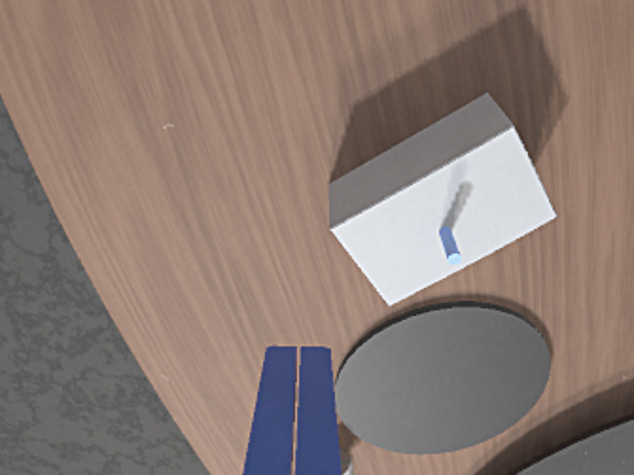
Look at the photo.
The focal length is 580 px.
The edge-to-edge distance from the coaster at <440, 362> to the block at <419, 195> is 3.0 cm.
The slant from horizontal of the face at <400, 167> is 90 degrees.
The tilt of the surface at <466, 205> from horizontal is 0 degrees.
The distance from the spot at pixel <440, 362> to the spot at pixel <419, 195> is 10.1 cm.
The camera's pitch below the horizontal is 57 degrees.
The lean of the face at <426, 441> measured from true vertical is 90 degrees.
